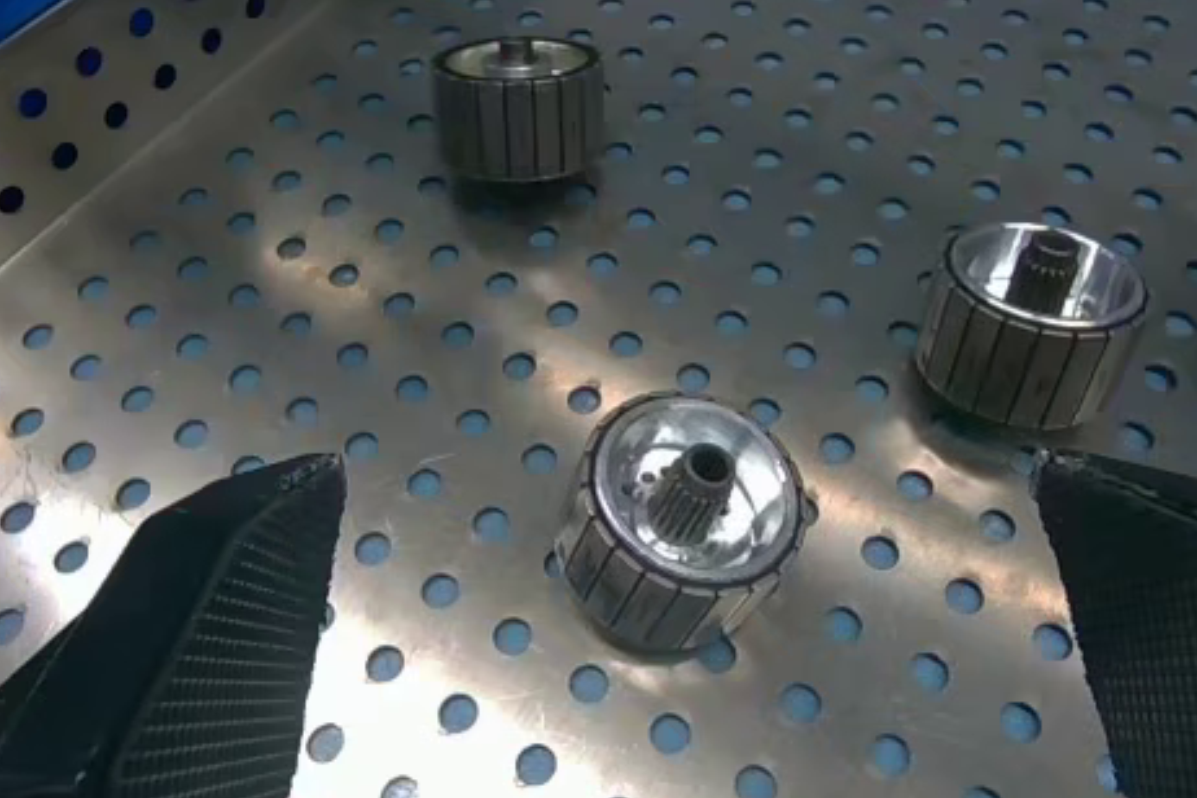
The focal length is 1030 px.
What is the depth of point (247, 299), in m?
0.231
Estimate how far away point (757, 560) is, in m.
0.167
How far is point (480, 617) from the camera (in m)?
0.190
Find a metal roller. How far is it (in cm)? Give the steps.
Position in the image: (1037, 307)
Edge pixels: (930, 291), (1127, 357)
Size in pixels = sqrt((1127 - 930)^2 + (357 - 291)^2) = 208 px
Actual size ≈ 3.7 cm
Depth = focal length * actual size / size in pixels = 1030 * 3.7 / 208 = 18.3 cm
